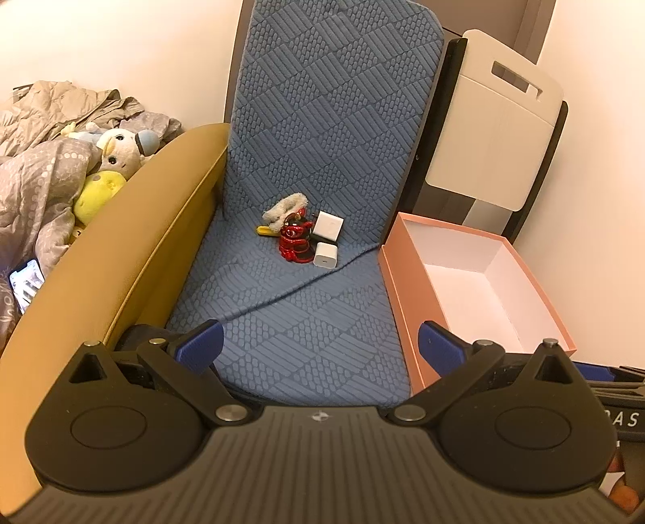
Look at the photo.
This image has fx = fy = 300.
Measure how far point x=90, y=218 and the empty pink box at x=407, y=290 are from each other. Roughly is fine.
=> Best guess: 57 centimetres.
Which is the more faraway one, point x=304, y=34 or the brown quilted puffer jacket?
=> This image doesn't seem to have a brown quilted puffer jacket in it.
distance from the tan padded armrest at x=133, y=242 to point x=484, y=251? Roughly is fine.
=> Best guess: 71 centimetres.
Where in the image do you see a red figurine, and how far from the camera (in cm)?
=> x=295, y=242, 55 centimetres
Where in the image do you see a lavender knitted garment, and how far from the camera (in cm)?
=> This image doesn't seem to have a lavender knitted garment in it.
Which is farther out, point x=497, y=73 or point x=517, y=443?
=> Point x=497, y=73 is further away.
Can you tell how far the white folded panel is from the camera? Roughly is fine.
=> About 51 centimetres from the camera.
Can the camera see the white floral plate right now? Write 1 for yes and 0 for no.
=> 0
